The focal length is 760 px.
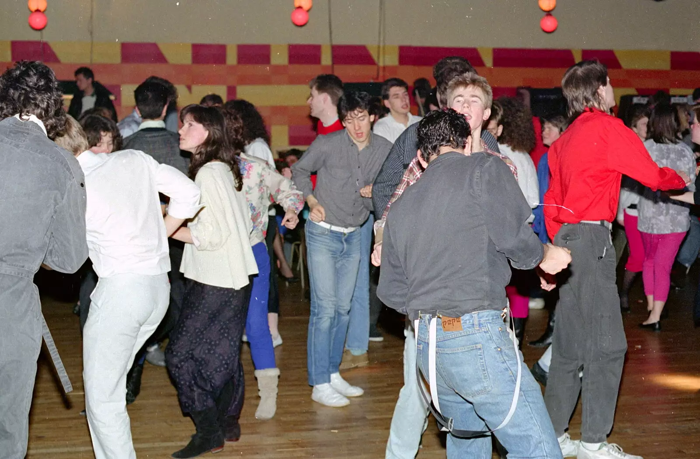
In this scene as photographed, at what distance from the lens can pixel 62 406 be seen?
164 inches

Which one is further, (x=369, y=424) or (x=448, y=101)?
(x=369, y=424)

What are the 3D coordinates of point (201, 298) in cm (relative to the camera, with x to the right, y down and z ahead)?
(-67, 31, 345)

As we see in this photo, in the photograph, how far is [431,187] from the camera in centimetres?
228

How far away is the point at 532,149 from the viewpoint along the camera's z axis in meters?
5.00

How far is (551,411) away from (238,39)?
7095mm

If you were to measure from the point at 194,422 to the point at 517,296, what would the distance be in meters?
2.24

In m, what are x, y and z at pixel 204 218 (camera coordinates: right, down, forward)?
(-0.64, -0.05, 3.35)

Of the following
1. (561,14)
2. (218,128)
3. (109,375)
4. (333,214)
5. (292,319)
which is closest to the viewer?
(109,375)

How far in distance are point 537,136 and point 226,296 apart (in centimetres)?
365

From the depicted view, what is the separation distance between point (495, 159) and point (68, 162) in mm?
1336

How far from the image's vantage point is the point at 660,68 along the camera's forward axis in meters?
10.3

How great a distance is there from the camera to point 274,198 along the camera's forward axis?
13.1 ft

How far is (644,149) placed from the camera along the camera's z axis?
322 cm

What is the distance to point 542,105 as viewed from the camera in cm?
987

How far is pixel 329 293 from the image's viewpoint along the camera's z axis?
13.5 ft

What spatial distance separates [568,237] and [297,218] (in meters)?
1.34

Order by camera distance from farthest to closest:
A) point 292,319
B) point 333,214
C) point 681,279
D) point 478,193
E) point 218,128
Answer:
point 681,279 → point 292,319 → point 333,214 → point 218,128 → point 478,193

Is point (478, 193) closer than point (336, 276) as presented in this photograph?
Yes

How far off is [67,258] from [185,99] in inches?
280

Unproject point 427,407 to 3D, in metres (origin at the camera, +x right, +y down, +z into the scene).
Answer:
(0.30, 0.68, 2.93)

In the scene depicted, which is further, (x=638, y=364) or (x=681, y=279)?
(x=681, y=279)

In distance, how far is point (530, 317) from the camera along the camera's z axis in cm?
620
